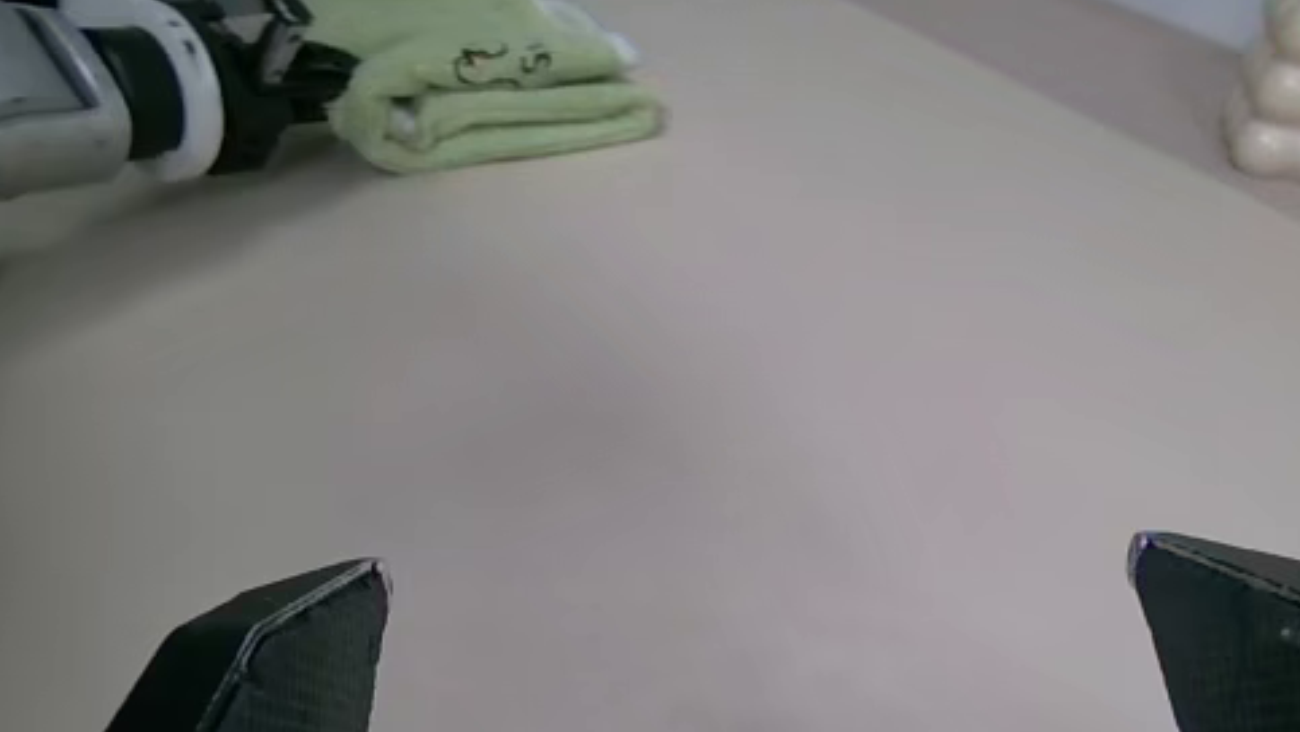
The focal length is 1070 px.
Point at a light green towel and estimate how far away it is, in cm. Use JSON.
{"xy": [442, 130], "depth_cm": 49.4}
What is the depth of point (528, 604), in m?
0.292
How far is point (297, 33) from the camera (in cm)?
44.7
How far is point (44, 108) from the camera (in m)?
0.360
